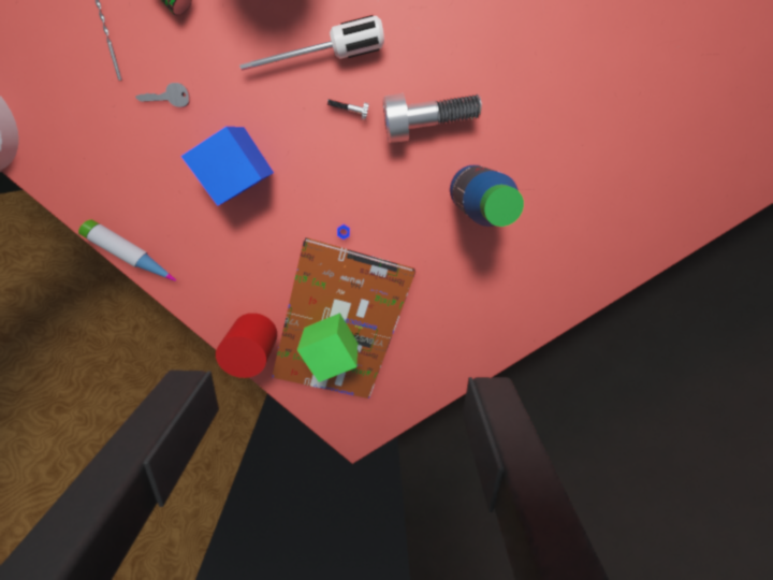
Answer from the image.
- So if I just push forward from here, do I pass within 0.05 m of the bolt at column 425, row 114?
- No
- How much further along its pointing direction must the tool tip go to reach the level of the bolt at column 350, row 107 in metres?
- 0.278 m
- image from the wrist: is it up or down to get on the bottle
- Up
